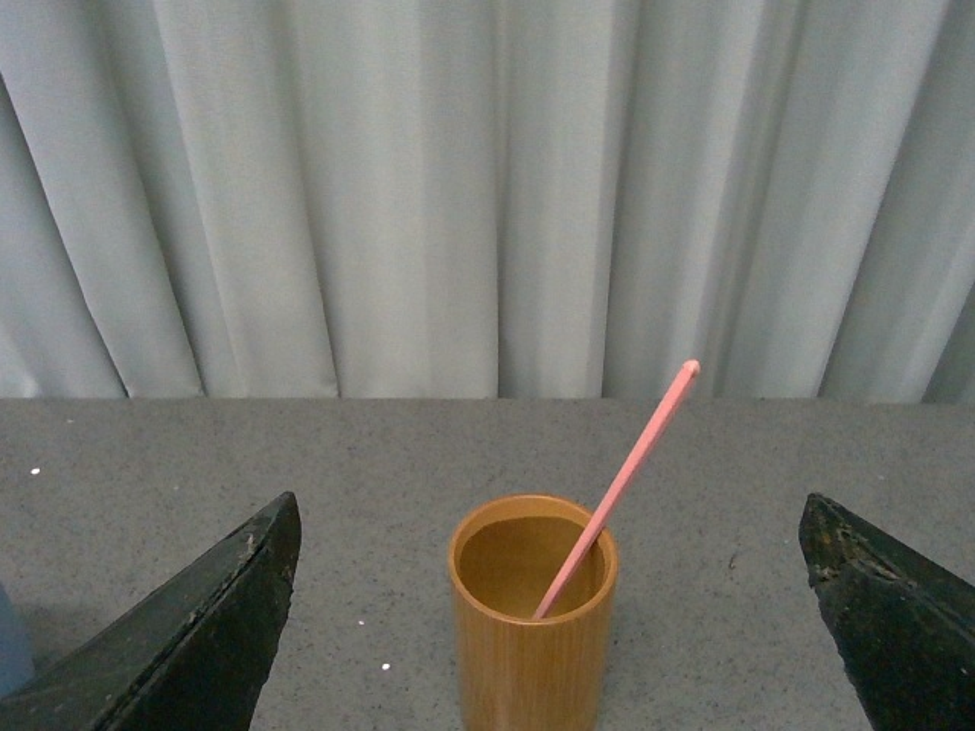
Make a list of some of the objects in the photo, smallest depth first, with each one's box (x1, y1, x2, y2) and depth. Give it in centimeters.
orange cup: [448, 495, 619, 731]; 27.8 cm
gray curtain: [0, 0, 975, 402]; 52.6 cm

